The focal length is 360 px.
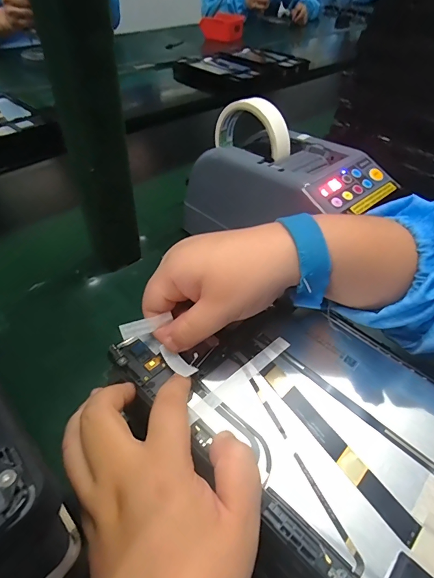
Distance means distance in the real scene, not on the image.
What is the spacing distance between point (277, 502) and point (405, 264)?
158 millimetres

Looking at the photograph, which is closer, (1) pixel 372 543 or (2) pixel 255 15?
(1) pixel 372 543

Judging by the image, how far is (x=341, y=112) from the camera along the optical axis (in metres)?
0.501

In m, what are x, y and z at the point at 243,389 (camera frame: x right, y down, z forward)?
(0.017, 0.064, 0.233)

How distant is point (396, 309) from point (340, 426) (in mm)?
80

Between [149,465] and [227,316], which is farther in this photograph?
[227,316]

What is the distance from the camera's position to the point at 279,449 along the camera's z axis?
206 mm

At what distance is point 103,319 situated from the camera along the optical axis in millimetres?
373

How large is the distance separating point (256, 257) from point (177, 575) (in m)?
0.155

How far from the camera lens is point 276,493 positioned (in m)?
0.188

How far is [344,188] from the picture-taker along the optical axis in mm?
321

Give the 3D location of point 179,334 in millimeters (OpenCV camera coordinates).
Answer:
(-23, 28, 227)

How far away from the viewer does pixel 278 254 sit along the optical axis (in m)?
0.211

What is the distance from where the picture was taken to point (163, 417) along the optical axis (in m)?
0.187

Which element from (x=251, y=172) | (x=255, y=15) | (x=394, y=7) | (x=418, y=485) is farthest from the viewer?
(x=255, y=15)

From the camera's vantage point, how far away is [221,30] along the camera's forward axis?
1.367 m

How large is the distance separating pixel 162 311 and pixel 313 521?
143mm

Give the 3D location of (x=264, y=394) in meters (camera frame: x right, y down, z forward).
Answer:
(0.030, 0.067, 0.230)

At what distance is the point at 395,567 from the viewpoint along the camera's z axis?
0.169 m

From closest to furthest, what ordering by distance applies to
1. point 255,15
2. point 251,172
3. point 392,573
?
point 392,573 < point 251,172 < point 255,15

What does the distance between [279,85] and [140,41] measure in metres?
0.791

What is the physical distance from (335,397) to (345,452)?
34 millimetres

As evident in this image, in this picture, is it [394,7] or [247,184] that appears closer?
[247,184]
